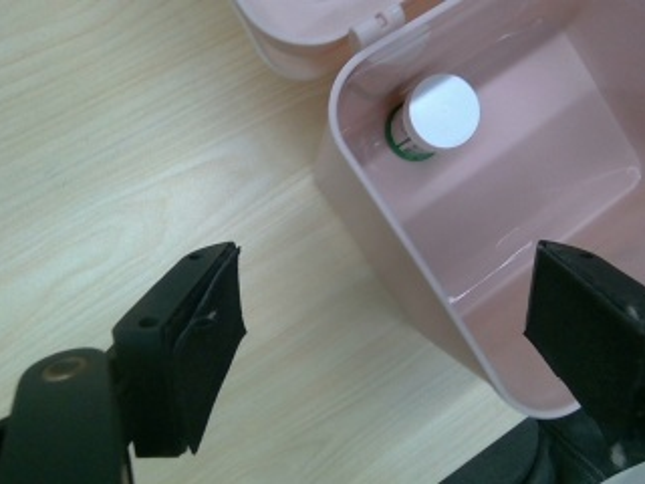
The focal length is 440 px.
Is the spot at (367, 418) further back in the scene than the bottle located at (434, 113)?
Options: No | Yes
Yes
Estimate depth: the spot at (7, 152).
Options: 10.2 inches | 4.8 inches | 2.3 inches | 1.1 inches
10.2 inches
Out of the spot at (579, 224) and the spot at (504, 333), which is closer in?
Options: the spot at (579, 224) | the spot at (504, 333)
the spot at (504, 333)
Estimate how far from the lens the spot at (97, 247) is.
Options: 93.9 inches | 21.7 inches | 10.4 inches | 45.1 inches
10.4 inches
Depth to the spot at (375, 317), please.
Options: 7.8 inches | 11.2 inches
11.2 inches
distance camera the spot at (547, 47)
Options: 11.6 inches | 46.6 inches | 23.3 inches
11.6 inches
